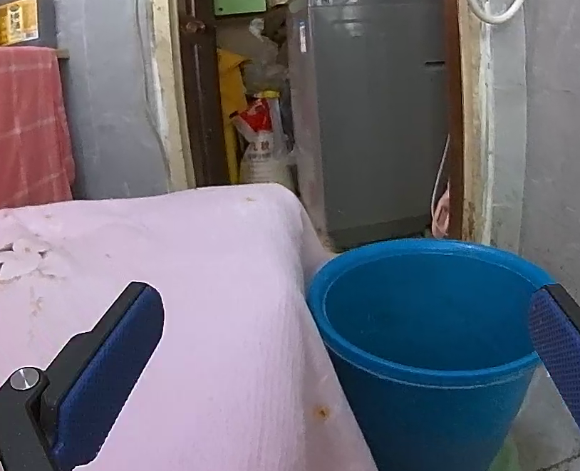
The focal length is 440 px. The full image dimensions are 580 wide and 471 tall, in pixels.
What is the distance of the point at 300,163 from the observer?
68.09 inches

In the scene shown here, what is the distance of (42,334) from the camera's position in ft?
0.846

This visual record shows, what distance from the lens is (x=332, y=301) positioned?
0.480 m

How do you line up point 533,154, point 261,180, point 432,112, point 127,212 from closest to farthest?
point 127,212, point 533,154, point 432,112, point 261,180

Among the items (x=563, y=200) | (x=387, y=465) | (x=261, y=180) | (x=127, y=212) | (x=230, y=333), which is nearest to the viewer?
(x=230, y=333)

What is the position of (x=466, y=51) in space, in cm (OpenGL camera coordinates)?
(41.5, 42.7, -90.8)

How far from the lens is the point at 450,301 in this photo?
547 mm

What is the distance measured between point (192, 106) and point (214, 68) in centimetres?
68.1

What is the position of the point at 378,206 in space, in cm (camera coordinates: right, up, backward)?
(29.1, 9.2, -142.1)

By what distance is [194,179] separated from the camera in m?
1.030

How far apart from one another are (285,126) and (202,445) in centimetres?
177.8

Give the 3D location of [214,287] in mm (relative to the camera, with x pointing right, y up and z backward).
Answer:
(-54, -38, -309)

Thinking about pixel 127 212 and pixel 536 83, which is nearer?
pixel 127 212

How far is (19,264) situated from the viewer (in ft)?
1.133

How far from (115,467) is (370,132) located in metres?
1.267

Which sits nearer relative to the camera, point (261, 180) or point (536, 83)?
point (536, 83)

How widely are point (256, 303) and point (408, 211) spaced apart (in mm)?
1229

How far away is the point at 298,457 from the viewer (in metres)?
0.223

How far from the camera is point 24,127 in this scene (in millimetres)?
668

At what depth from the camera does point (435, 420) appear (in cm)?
34.5

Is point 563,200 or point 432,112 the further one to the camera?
point 432,112

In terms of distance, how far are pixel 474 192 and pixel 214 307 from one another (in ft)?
3.013

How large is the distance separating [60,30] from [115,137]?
0.924 ft
